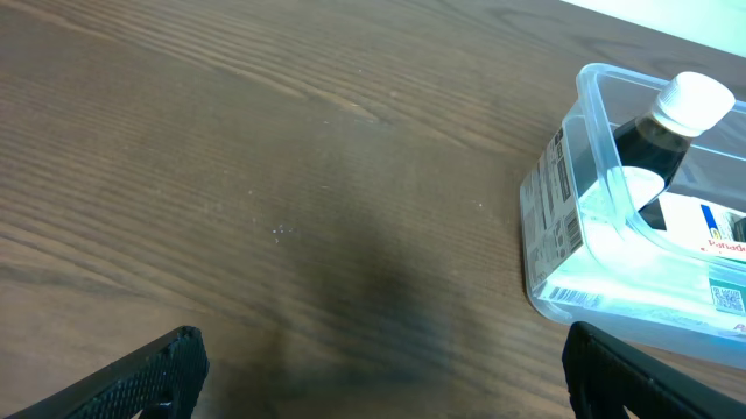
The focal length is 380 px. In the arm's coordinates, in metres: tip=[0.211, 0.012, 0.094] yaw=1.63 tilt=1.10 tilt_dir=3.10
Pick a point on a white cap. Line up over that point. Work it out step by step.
White cap: at (695, 100)
Where the gripper would land: (328, 411)
Gap right in the image ≈ 0.163 m
Gap up in the image ≈ 0.129 m
Image right, in the arm's axes = (cos(yaw), sin(yaw)) = (cos(1.63), sin(1.63)) = (-0.059, 0.998)
Image up, in the arm's axes = (-sin(yaw), cos(yaw)) = (-0.998, -0.059)
Move = gap right × image right + gap up × image up = 0.163 × (-0.059, 0.998) + 0.129 × (-0.998, -0.059) = (-0.138, 0.155) m
Target = tip + move = (0.211, 0.012) + (-0.138, 0.155) = (0.073, 0.167) m
Distance to move = √((-0.138)² + 0.155²) = 0.208 m
Lined up already (within 0.02 m)? 0.208 ≥ 0.02, so no
